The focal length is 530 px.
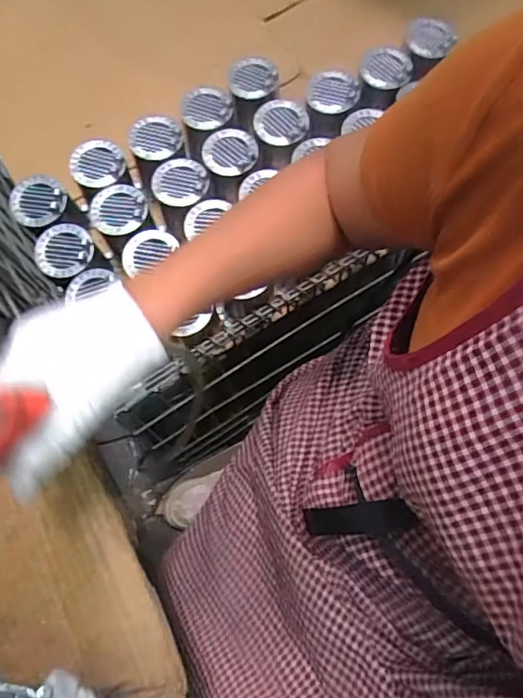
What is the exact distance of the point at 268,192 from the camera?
395 millimetres

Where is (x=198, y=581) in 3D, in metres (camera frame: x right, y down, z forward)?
(-0.068, 0.253, 0.582)

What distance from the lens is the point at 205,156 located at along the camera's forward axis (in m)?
0.821

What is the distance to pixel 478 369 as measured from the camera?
0.263m

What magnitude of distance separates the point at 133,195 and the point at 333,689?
26.86 inches

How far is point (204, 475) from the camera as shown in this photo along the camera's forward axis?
1049 millimetres

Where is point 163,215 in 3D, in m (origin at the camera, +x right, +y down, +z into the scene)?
(-0.165, -0.226, 0.894)

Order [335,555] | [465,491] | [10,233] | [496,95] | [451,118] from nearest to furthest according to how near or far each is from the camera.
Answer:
[496,95] < [451,118] < [465,491] < [335,555] < [10,233]

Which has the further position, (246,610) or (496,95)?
(246,610)

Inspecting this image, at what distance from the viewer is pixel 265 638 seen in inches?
20.07

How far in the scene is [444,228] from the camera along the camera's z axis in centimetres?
27.0

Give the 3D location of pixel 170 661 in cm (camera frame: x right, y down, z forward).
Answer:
(-6.7, 22.9, 39.3)

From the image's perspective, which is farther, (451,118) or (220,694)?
(220,694)

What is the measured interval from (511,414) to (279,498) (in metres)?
0.295

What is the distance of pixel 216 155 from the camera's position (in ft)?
2.681

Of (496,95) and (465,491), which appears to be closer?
(496,95)

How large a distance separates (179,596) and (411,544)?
302 millimetres

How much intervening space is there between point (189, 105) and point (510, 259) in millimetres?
741

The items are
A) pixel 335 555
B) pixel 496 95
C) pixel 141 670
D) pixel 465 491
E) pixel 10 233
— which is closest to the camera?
pixel 496 95

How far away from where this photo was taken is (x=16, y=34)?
121.6 centimetres

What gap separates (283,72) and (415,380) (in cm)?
94.6

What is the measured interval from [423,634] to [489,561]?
0.203m

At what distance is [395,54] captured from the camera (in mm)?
830
